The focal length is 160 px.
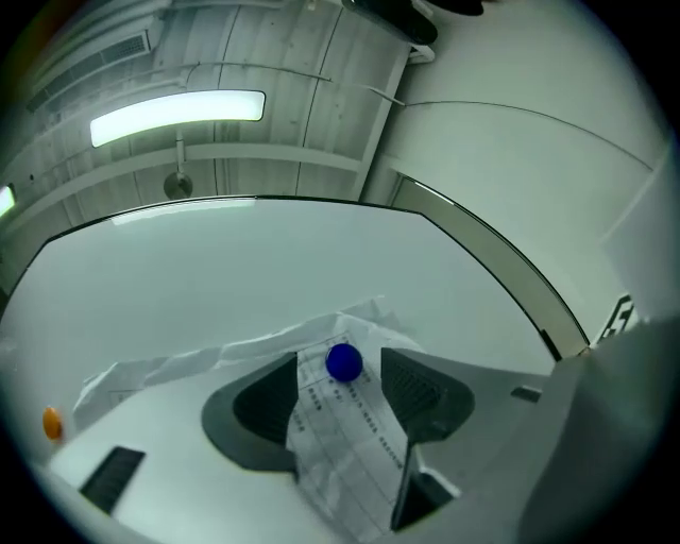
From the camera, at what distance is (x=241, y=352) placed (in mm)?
105

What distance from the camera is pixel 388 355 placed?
0.083m

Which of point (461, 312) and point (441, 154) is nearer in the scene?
point (461, 312)

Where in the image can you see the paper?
[352, 446]

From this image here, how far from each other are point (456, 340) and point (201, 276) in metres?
0.305

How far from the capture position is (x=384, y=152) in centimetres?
134.7

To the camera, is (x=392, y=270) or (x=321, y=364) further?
(x=392, y=270)

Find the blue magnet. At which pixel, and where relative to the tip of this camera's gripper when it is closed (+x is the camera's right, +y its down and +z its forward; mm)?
[343,362], offset (-5, 15, 1)

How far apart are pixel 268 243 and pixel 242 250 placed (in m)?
0.035

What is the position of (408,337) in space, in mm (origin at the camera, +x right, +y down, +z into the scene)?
(73, 69, 154)

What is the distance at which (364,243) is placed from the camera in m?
0.273

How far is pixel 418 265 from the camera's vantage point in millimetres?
272

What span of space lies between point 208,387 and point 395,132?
1.877 m

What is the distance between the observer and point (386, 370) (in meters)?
0.085

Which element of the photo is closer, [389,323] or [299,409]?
[299,409]

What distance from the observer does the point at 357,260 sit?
23.0cm

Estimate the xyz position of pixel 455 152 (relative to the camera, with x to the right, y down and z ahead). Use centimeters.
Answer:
(79.5, -81.8, 80.1)

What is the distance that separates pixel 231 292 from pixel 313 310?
8.4cm

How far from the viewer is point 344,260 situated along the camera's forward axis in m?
0.222
